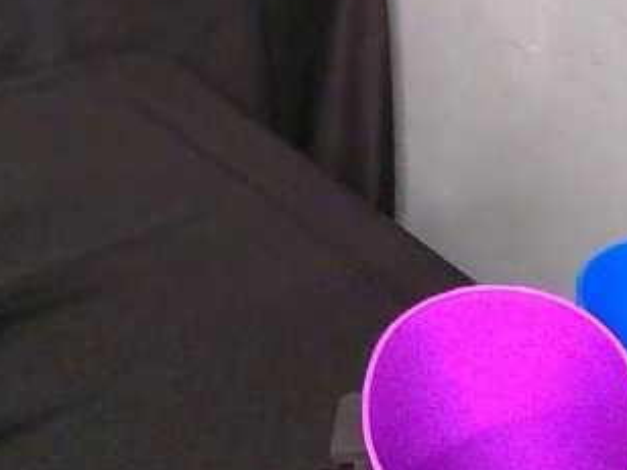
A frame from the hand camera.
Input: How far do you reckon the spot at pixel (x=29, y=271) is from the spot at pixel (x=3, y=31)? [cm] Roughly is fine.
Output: 33
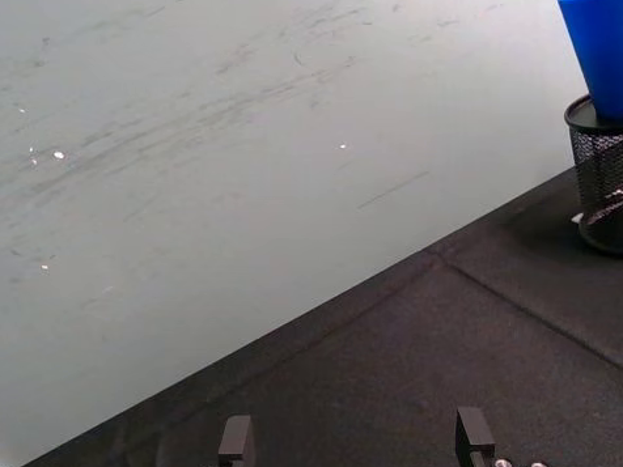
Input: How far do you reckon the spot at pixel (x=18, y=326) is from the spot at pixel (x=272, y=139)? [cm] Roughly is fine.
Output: 39
